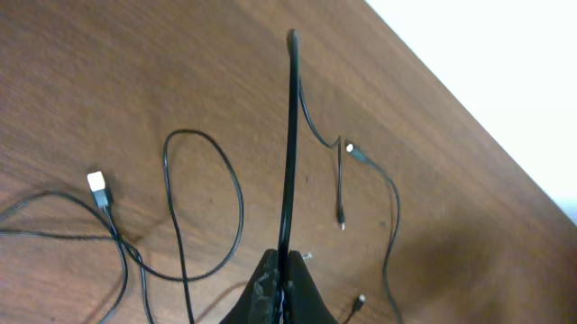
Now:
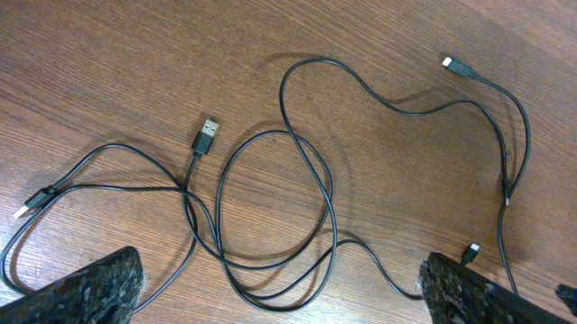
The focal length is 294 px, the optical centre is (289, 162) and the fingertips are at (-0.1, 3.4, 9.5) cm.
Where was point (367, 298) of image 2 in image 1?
out of view
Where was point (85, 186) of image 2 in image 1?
[9, 232]
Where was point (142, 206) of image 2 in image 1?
[71, 256]
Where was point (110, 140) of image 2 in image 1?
[49, 188]
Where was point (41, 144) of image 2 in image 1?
out of view
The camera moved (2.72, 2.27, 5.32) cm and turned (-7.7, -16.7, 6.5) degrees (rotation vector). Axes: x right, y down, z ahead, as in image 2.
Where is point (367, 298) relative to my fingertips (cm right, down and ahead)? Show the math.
Match in image 1: out of view, so can't triangulate
Estimated depth ≈ 30.1 cm
Right of the camera = (x - centre x) * depth / focal length = (367 - 289) * 30.1 / 294 = 8.0 cm
Down from the camera = (y - centre y) * depth / focal length = (298 - 162) * 30.1 / 294 = 13.9 cm
From the fingertips = (right, down, depth) - fingertips = (8.0, 13.9, 30.1) - (-0.1, 3.4, 9.5) = (8.1, 10.5, 20.6) cm
Between the fingers? no
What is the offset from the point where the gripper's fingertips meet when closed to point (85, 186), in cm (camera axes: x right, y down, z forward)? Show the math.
Match in image 1: (9, 232)
Lens distortion: small
Without the rotation = (9, 232) rotated by (7.7, 16.7, -6.5) degrees = (149, 203)
Shift in x = 149 - 85 = 64 px
Pixels from centre = 149 - 289 = -140 px
Depth = (focal length * move right - pixels from centre * move ahead) / shift = (294 * 2.72 - (-140) * 5.32) / 64 = (799.68 - (-744.8)) / 64 = 1544.48 / 64 = 24.1 cm
Right of the camera ≈ -17.0 cm
Down from the camera ≈ 2.0 cm
From the fingertips = (right, down, depth) - fingertips = (-17.0, 2.0, 24.1) - (-0.1, 3.4, 9.5) = (-16.9, -1.4, 14.6) cm
Between the fingers? no
